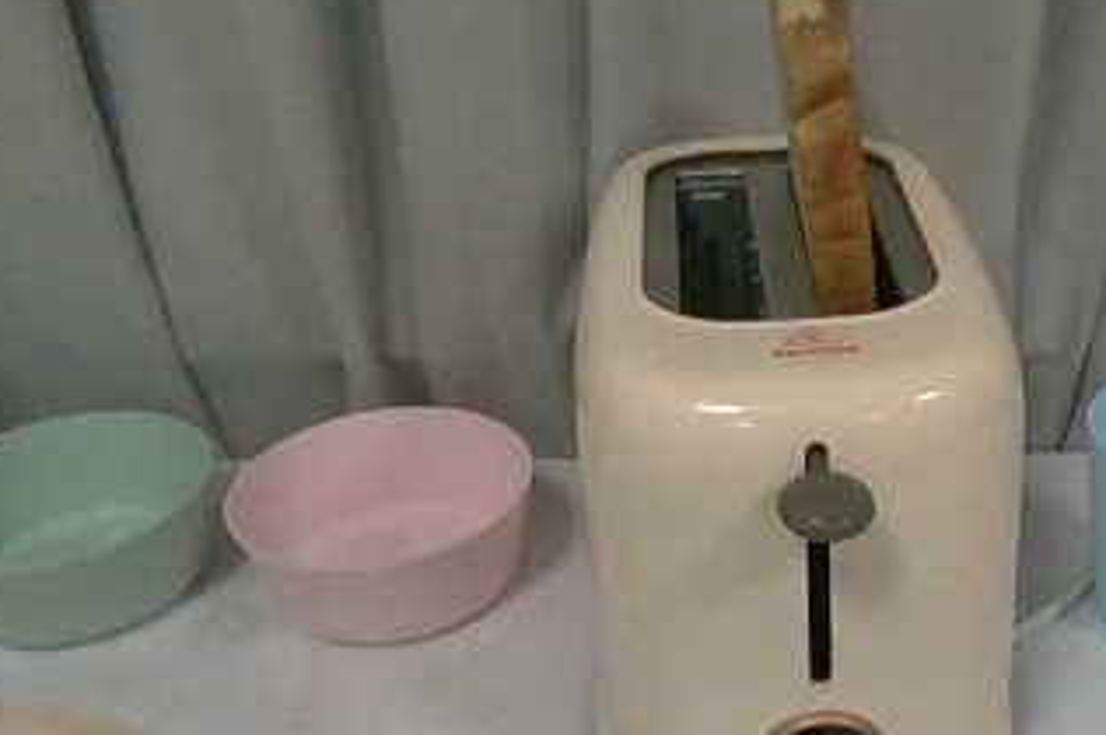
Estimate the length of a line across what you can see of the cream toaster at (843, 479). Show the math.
Actual size: about 12.2 cm
Endpoints: (582, 479), (1020, 479)
Size in the image = 1020 - 582 = 438 px
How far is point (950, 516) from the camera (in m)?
0.377
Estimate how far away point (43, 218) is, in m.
0.558
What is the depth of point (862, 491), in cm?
35.2
